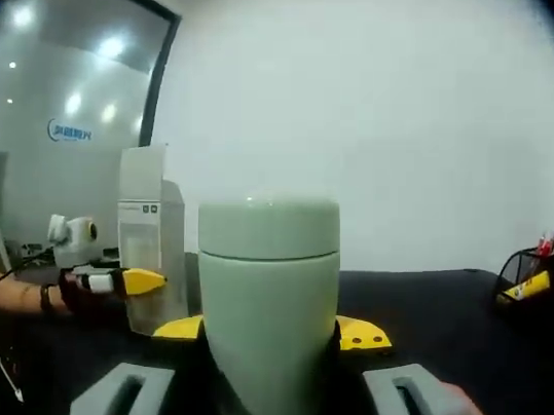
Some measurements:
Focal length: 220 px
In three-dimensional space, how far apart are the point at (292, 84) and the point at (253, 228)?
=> approximately 73.1 cm
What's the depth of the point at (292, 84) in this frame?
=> approximately 65.5 cm
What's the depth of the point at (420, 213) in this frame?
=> approximately 49.5 cm
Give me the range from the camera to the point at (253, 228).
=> approximately 6.5 cm
